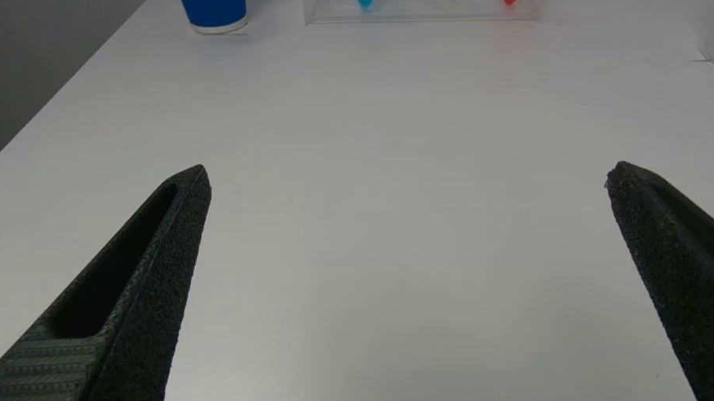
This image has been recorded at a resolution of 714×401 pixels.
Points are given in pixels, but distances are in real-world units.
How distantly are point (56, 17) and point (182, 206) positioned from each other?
32.55 inches

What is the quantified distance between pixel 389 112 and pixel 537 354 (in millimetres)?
223

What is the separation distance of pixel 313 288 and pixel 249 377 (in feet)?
0.190

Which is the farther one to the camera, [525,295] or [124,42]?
[124,42]

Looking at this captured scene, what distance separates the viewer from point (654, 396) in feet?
0.724

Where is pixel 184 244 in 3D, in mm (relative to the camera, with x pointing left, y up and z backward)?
(34, -9, -103)

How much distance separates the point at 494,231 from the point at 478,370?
9.2 cm

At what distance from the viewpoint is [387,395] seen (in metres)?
0.230

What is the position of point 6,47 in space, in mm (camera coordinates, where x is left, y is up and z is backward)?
(550, 241, -807)

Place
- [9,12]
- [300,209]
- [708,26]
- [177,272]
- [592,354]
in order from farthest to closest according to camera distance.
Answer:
[9,12]
[708,26]
[300,209]
[592,354]
[177,272]

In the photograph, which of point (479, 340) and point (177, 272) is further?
point (479, 340)

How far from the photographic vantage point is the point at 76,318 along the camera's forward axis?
8.0 cm

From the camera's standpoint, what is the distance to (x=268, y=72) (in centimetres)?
45.8

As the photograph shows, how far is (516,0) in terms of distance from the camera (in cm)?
51.6

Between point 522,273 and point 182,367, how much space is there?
182mm

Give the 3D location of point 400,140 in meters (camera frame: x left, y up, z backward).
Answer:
(-0.032, 0.045, -0.372)

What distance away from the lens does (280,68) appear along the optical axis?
46.2cm

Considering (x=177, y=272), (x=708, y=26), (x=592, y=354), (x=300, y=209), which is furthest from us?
(x=708, y=26)

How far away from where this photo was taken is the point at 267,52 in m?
0.487

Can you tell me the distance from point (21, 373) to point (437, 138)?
1.074 ft

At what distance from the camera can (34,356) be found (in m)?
0.072

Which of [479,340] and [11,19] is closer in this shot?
[479,340]

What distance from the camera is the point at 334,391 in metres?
0.233
